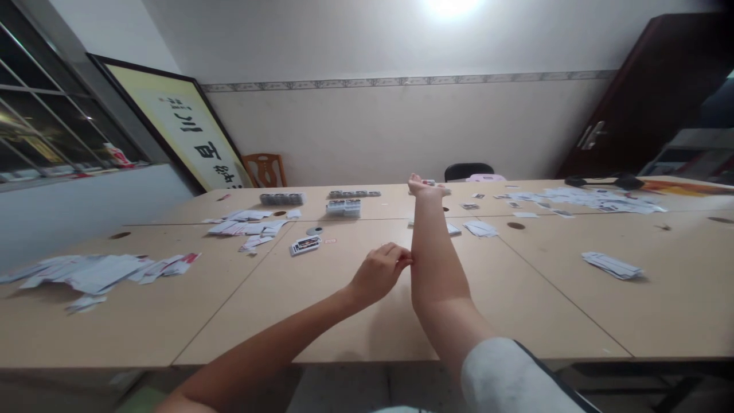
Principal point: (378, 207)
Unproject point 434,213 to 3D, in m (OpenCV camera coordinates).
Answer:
(0.105, 0.015, 0.342)

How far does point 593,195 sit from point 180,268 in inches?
67.04

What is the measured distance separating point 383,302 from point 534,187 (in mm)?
1182

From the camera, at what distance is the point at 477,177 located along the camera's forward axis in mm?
1652

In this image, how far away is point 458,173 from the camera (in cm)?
163.0

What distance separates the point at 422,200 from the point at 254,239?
1.956 ft

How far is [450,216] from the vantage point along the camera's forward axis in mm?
737

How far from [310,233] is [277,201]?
39.8 cm

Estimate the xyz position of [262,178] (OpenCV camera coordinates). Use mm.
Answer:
(-1480, -481, 2307)

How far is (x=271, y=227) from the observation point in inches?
26.87

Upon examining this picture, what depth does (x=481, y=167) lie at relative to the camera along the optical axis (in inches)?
65.74

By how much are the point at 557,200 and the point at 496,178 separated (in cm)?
80.2

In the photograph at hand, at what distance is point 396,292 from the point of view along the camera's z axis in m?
0.400

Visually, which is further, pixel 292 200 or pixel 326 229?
pixel 292 200

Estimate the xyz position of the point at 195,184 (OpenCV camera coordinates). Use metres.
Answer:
(-1.659, -0.271, 1.636)

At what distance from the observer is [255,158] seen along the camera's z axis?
2.118m

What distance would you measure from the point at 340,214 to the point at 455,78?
1950 mm

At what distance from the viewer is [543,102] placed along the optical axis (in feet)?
5.404

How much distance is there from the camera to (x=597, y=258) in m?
0.484
